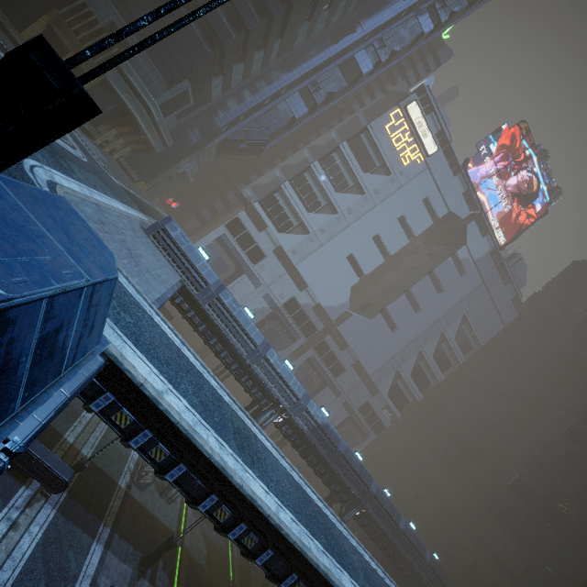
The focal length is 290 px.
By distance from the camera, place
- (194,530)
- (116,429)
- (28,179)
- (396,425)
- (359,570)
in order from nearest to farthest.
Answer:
(116,429) < (28,179) < (359,570) < (194,530) < (396,425)

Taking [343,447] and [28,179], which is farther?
[343,447]

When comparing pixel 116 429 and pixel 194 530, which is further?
pixel 194 530

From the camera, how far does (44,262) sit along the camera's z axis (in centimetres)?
232

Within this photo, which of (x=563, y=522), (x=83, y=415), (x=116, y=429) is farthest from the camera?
(x=563, y=522)

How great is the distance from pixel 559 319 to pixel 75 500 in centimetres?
8743

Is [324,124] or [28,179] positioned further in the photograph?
[324,124]

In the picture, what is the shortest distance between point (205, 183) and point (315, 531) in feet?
192

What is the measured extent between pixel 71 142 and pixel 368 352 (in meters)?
50.6

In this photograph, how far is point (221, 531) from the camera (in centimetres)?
856

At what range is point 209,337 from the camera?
22.4m

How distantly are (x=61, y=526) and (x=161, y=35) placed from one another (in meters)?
22.3

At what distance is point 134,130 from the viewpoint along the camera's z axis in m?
28.4

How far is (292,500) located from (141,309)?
8.41m

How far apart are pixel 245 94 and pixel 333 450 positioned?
4125 cm

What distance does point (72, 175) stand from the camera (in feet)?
43.4

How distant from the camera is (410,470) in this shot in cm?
5728

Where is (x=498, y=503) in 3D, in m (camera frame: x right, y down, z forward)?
(29.60, 30.26, 42.38)

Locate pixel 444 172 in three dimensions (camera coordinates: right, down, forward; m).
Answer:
(27.70, -22.14, 53.88)

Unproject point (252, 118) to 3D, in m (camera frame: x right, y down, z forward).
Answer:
(-5.49, -23.51, 39.50)

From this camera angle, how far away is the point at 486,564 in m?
39.5

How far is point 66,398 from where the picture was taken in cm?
468

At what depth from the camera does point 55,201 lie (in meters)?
3.38
